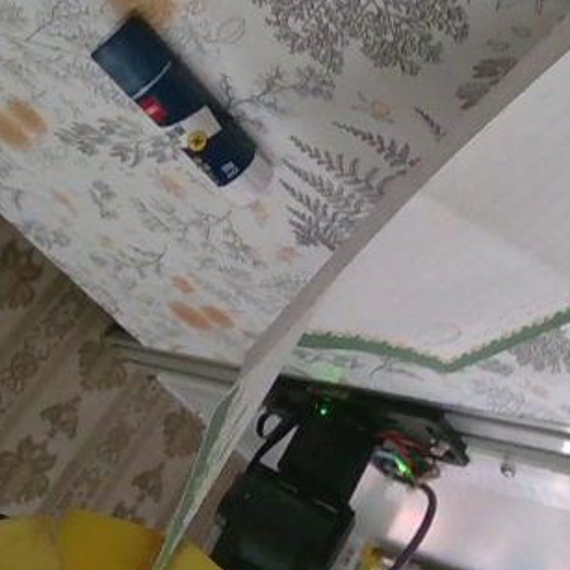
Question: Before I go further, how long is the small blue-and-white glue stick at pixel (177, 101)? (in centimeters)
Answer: 8.2cm

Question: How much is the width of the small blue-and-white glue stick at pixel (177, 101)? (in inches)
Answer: 1.1in

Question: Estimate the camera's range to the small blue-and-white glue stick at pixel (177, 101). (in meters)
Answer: 0.318m

